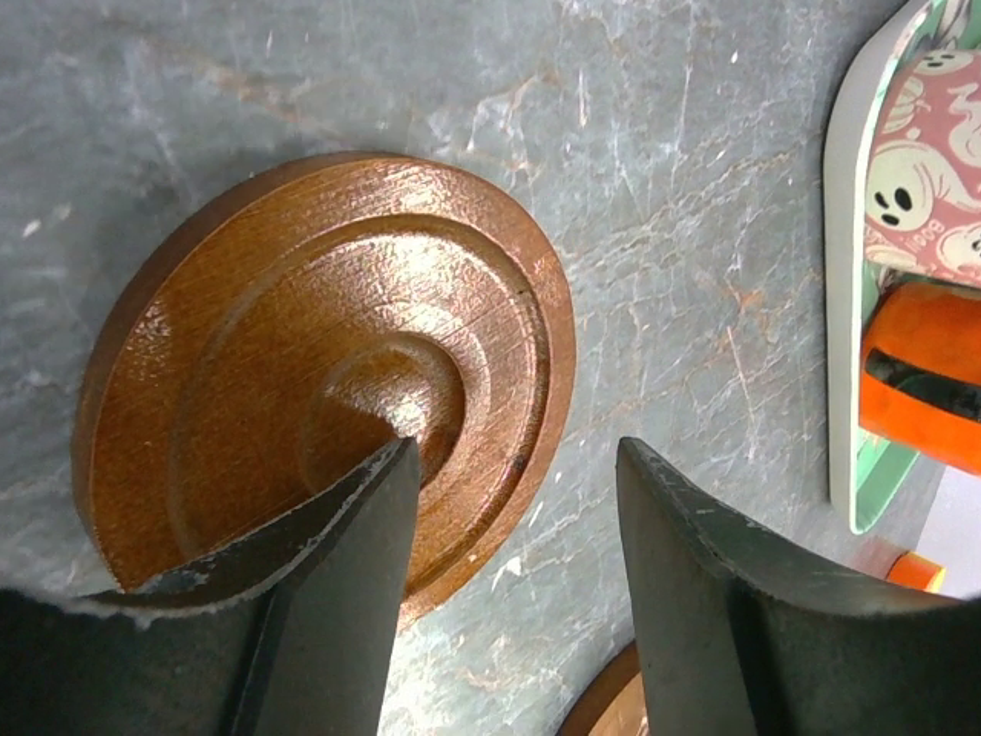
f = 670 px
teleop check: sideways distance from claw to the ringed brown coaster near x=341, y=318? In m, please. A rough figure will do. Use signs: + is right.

-0.03

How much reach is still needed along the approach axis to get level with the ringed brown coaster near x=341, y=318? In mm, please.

6

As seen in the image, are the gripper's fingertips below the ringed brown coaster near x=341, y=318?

yes

